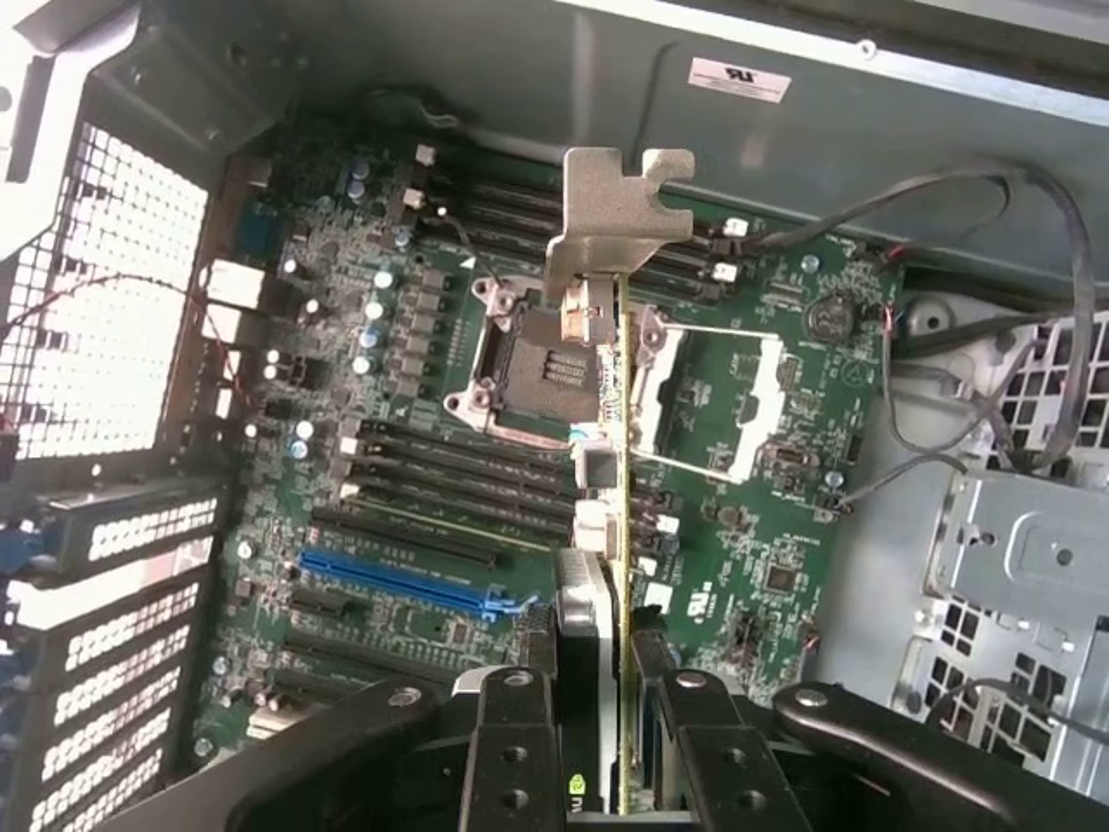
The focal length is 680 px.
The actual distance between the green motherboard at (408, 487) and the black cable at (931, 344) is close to 261 millimetres.
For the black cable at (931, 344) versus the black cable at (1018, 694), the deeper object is the black cable at (931, 344).
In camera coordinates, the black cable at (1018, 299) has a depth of 327 millimetres.
